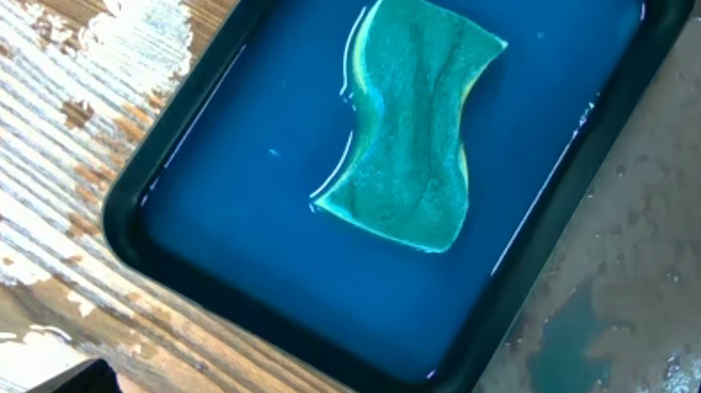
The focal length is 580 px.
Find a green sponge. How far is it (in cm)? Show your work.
Position in the image: (422, 52)
Edges: (381, 235), (436, 6)
Span in pixels = sqrt((436 - 381)^2 + (235 - 6)^2) = 236 px
Physical span: about 11.1 cm
Distance from the camera = focal length * physical span / span in pixels = 580 * 11.1 / 236 = 27.3 cm
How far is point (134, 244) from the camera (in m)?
0.258
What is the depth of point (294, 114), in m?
0.289
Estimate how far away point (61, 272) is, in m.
0.273
